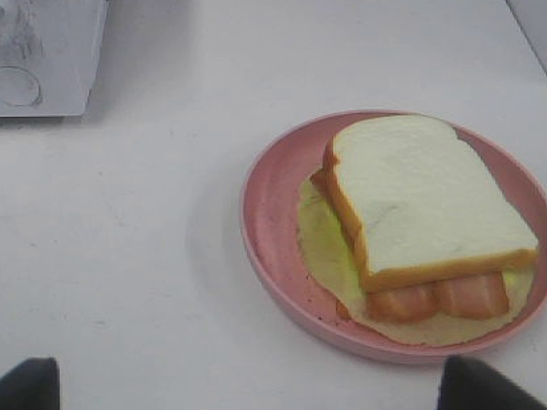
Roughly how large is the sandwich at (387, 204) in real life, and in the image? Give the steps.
Real size ≈ 16.0 cm
Edges: (337, 132), (479, 334)
Apparent size = √((479 - 337)² + (334 - 132)²) = 247 px
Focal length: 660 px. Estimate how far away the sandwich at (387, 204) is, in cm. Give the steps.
Depth = focal length × real size / apparent size = 660 × 16.0 / 247 = 42.8 cm
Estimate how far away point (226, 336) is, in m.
0.409
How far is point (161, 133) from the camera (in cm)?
52.5
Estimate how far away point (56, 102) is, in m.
0.499
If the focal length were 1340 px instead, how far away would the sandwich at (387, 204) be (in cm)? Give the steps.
Depth = focal length × real size / apparent size = 1340 × 16.0 / 247 = 86.8 cm
